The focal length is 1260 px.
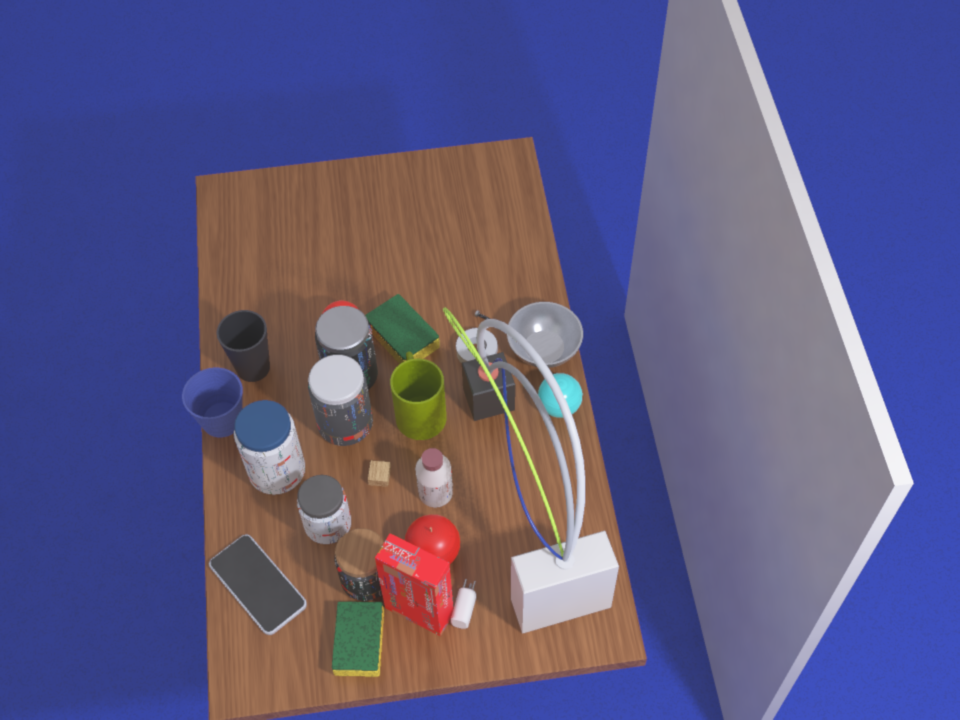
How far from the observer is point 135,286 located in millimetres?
2838

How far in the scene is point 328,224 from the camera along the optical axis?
2132 millimetres

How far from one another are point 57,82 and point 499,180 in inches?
60.75

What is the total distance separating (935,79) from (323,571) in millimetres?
2160

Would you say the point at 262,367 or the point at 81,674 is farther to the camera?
the point at 81,674

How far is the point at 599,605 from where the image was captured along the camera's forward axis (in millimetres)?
1734

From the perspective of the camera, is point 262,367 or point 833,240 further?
point 833,240

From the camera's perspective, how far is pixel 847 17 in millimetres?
3268

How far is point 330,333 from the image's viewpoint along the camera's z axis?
6.065ft

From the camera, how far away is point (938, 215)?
2911 millimetres

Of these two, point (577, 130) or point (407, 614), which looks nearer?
point (407, 614)

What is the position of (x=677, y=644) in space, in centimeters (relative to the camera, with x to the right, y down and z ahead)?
(37.0, 53.4, 236.7)

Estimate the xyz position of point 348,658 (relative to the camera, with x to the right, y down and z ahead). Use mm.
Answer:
(-176, 400, 1692)

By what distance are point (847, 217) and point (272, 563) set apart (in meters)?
1.715

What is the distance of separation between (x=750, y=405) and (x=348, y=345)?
59.4 centimetres

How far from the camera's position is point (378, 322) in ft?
6.498

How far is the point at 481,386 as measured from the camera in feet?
6.106
